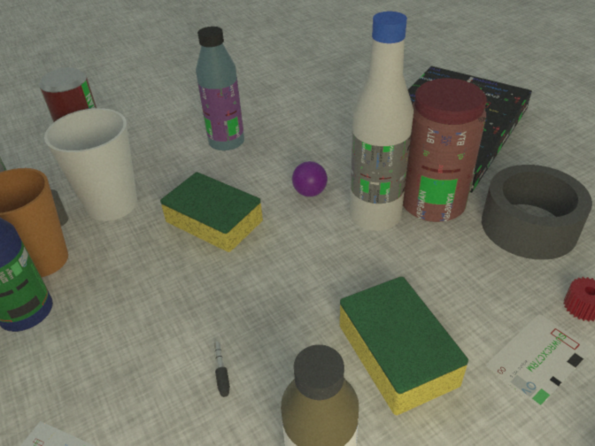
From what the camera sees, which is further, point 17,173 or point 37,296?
point 17,173

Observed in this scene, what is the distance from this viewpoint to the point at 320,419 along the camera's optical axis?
33.3 centimetres

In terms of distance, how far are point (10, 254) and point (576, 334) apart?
1.698ft

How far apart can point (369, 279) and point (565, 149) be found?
349 millimetres

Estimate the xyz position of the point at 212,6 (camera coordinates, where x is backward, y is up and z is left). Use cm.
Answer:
(-112.7, 44.0, 17.4)

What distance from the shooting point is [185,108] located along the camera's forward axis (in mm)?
836

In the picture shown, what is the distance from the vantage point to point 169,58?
960mm

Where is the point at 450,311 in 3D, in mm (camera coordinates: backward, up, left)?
(-536, -86, -148)

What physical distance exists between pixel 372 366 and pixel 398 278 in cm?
9.0

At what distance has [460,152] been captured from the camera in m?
0.559

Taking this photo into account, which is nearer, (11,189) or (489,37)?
(11,189)

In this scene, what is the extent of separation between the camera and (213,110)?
2.324 ft

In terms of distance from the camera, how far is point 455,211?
616 mm

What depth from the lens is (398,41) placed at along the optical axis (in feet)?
1.607

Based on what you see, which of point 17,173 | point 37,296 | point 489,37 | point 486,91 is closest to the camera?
point 37,296

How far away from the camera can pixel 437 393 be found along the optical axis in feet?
1.518

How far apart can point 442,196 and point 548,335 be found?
176 millimetres
